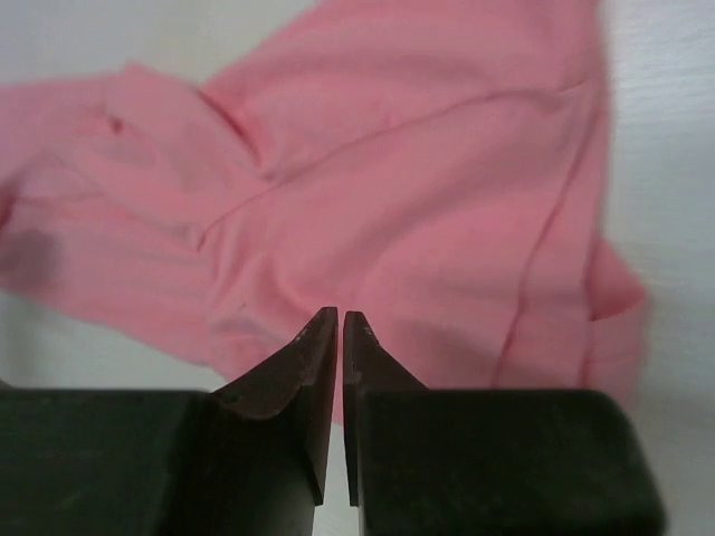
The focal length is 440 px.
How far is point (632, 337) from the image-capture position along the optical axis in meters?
0.159

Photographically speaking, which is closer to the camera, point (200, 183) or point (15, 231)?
point (200, 183)

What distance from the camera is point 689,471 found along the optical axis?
158 mm

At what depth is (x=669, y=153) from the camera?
147mm

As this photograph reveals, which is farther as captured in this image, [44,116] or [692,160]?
[44,116]

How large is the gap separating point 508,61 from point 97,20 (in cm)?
30.1

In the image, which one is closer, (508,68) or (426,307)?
(508,68)

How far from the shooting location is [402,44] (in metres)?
0.193

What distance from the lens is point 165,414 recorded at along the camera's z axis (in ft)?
0.110

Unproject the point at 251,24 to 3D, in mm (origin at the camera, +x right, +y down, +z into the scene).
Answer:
(-58, -137, 237)

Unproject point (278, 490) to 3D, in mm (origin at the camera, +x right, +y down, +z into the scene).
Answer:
(-12, 32, 63)

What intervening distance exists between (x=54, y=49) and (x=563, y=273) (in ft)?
1.350

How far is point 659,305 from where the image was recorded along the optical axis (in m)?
0.155

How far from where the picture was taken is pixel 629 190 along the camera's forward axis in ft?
0.510

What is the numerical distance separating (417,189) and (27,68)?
1.268ft

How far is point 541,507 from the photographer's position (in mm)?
30

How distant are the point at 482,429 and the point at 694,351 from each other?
0.162m

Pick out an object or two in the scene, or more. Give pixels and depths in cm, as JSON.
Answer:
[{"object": "pink shirt", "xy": [425, 201], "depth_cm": 19.5}]
